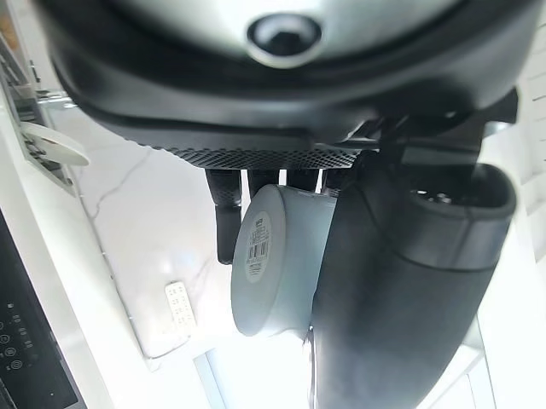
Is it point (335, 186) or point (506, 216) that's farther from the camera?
point (335, 186)
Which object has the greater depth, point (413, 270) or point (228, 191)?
point (228, 191)
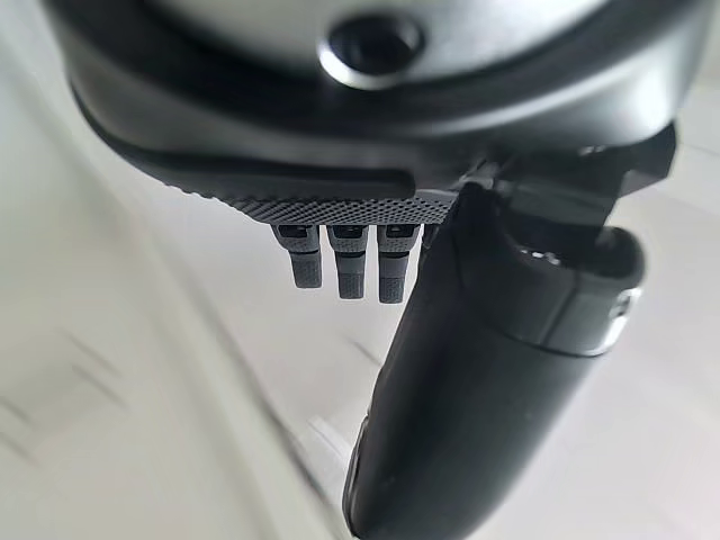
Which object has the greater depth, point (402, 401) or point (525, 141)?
point (402, 401)
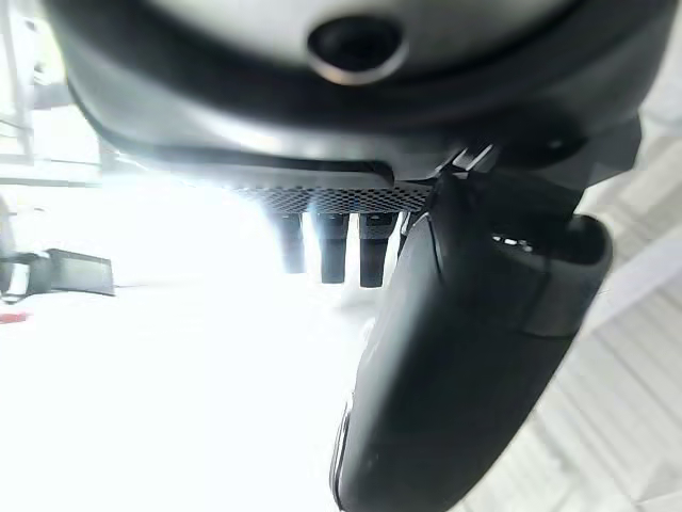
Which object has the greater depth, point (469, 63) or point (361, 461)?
point (361, 461)
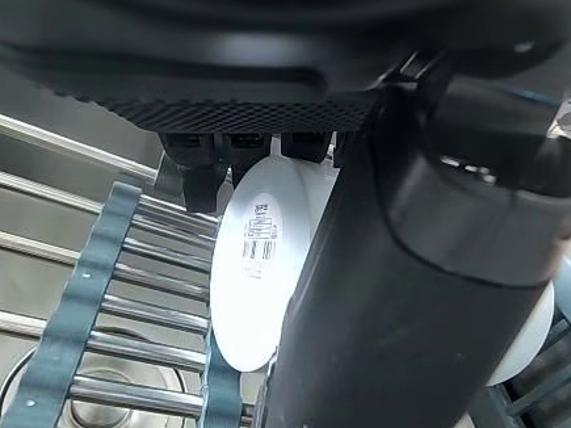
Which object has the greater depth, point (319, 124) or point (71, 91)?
point (319, 124)
